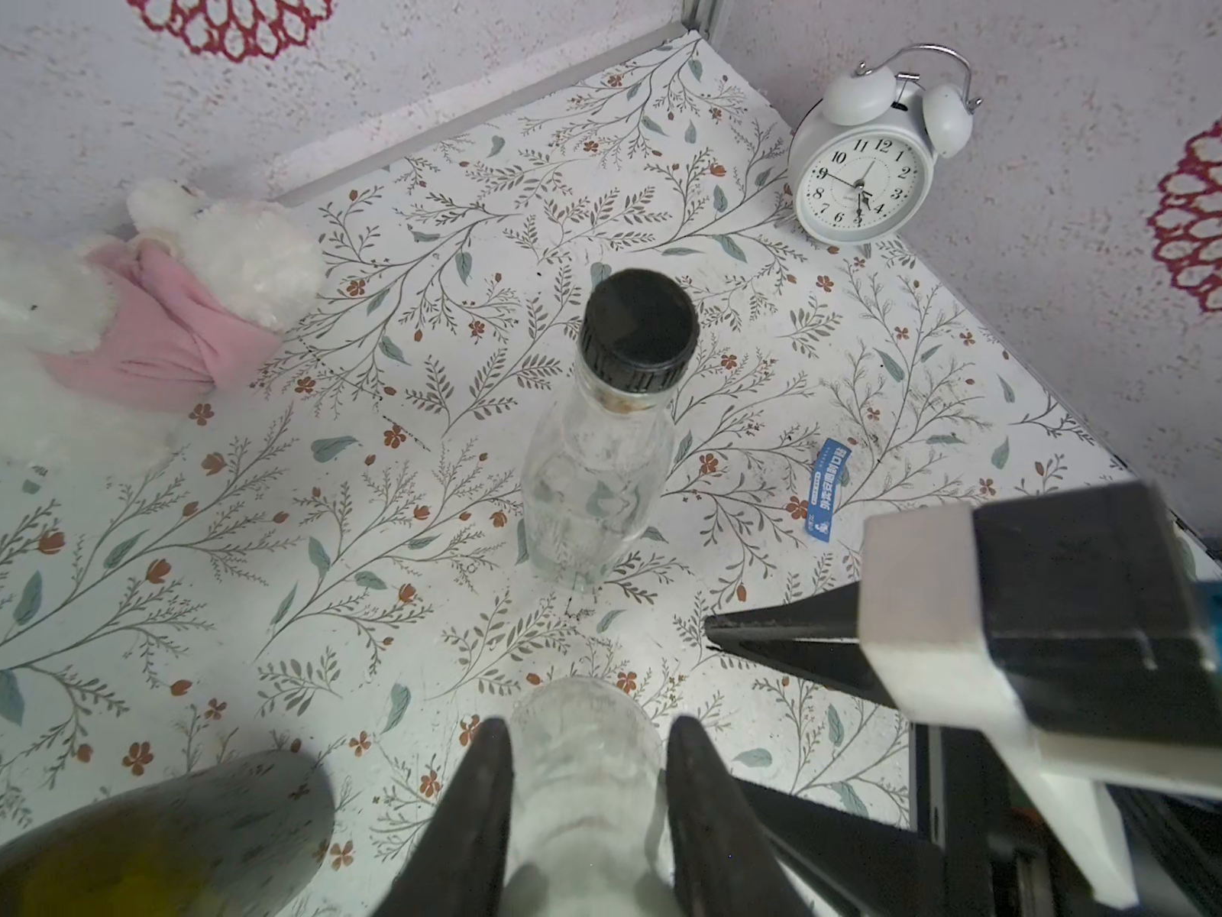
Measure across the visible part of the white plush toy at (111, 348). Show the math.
Physical span ≈ 13.8 cm
Opposite edges: (111, 237), (111, 472)
Span in the image = 472 - 237 = 235 px
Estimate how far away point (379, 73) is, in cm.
46.0
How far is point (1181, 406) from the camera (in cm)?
43.5
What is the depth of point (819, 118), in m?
0.402
